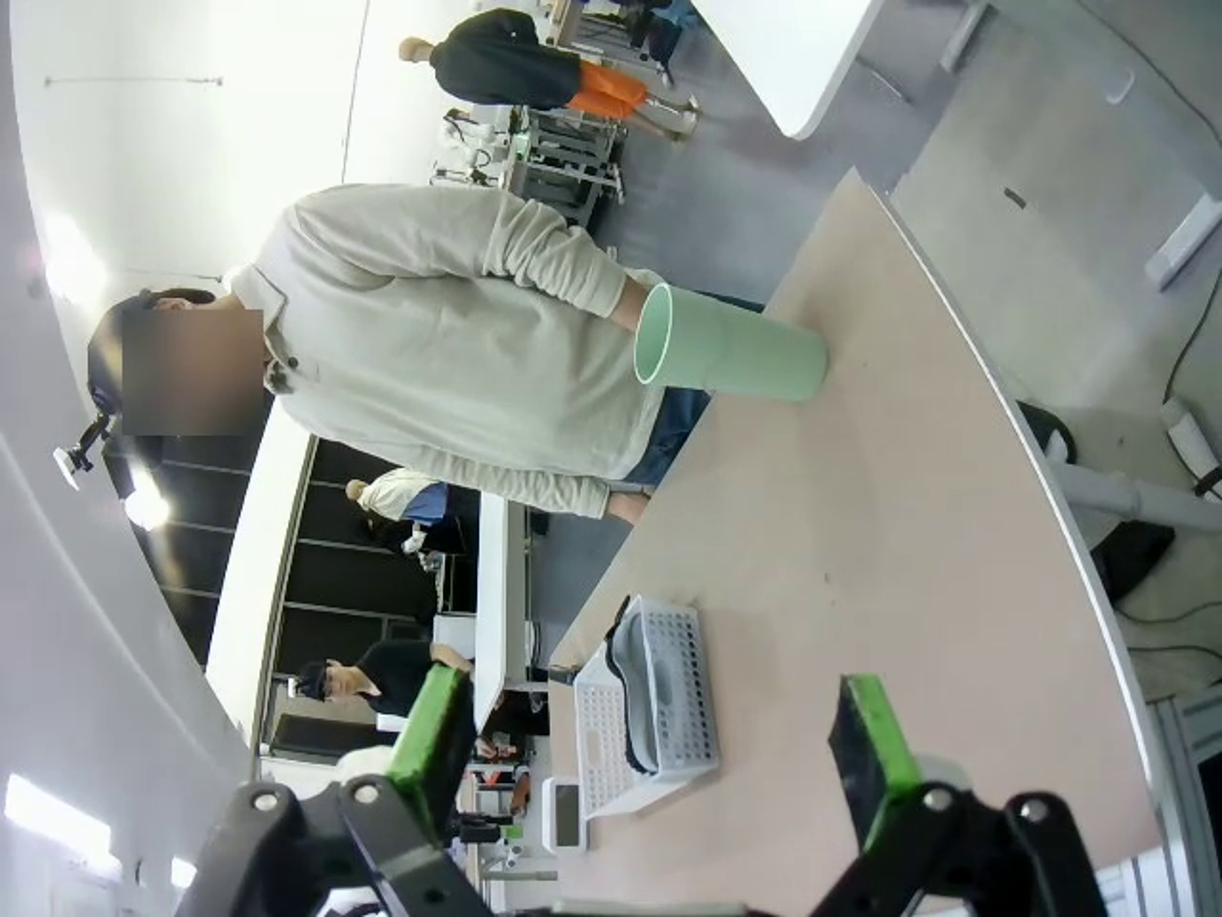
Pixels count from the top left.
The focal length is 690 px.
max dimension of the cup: 17.2 centimeters.
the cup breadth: 7.4 centimeters.
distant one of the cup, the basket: The basket.
